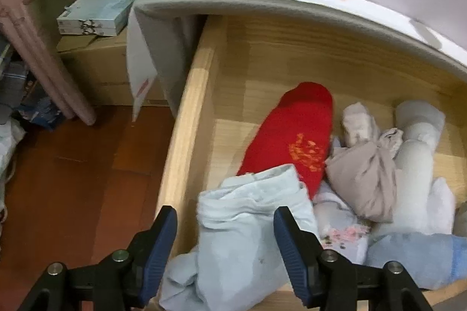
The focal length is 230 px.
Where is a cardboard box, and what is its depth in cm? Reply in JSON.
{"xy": [96, 65], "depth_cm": 45.2}
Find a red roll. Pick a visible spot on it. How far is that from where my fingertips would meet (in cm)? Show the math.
Where the fingertips would meet: pixel (223, 207), depth ≈ 13.1 cm
Red roll: pixel (296, 133), depth ≈ 17.6 cm
Ahead = object depth − fingertip depth = 17.6 − 13.1 = 4.5 cm
Right of the fingertips ≈ 5.7 cm
Down from the fingertips ≈ -4.5 cm
Straight-line distance = √(ahead² + right² + down²) = √(4.5² + 5.7² + (-4.5)²) = 8.5 cm
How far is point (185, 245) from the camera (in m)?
0.139
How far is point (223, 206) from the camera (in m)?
0.122
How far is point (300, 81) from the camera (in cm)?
25.1
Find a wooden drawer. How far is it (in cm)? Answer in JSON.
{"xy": [187, 114], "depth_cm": 15.3}
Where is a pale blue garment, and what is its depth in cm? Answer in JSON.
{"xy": [240, 247], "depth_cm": 11.0}
